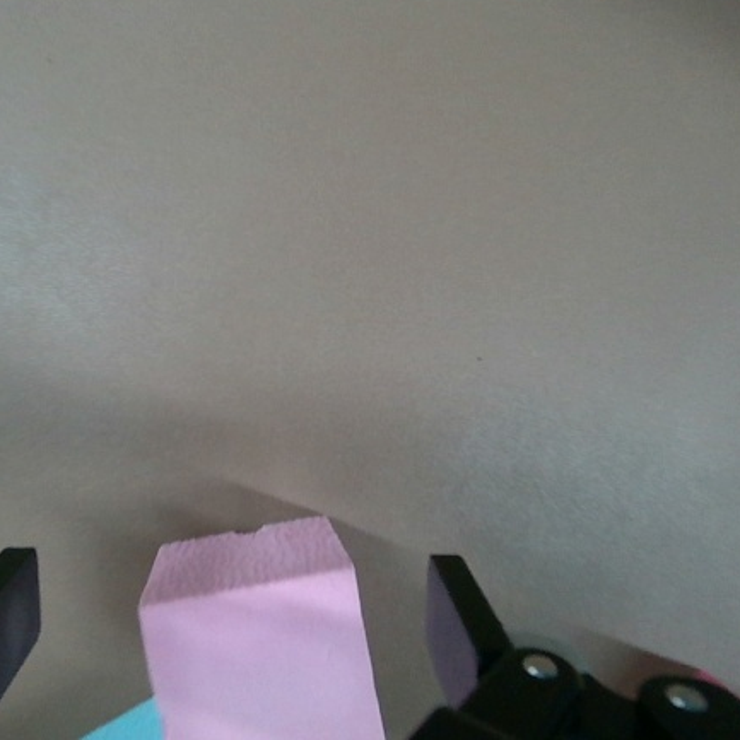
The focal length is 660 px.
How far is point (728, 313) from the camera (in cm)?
24.9
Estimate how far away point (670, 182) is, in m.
0.248
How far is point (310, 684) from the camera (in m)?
0.177
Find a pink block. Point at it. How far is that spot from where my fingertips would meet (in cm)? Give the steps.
Where the fingertips would meet: pixel (233, 587), depth ≈ 16.4 cm
Pink block: pixel (253, 629), depth ≈ 17.7 cm
Ahead = object depth − fingertip depth = 17.7 − 16.4 = 1.3 cm
Right of the fingertips ≈ 0.5 cm
Down from the fingertips ≈ 1.6 cm
Total distance = √(ahead² + right² + down²) = √(1.3² + 0.5² + 1.6²) = 2.1 cm
